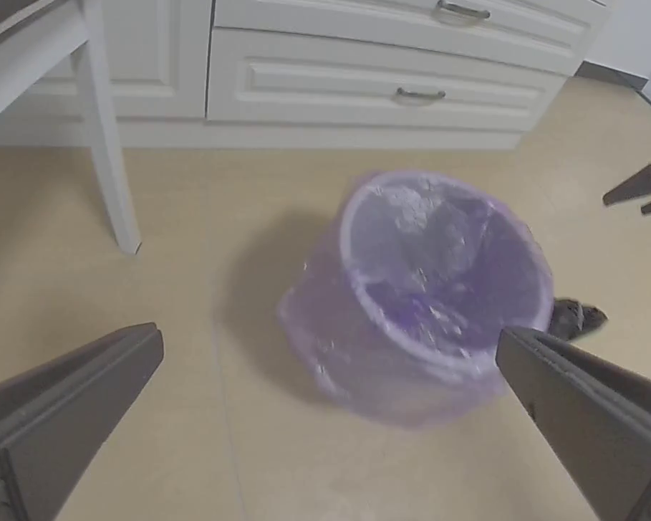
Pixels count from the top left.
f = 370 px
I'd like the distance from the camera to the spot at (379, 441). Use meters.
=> It's roughly 0.492m from the lens.
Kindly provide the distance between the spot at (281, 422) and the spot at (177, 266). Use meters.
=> Looks like 0.262m.
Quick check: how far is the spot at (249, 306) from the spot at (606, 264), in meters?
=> approx 0.814m
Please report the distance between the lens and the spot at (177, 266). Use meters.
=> It's about 0.543m away.
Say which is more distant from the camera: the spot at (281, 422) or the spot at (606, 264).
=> The spot at (606, 264) is more distant.
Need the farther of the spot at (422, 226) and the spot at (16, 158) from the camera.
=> I think the spot at (16, 158).
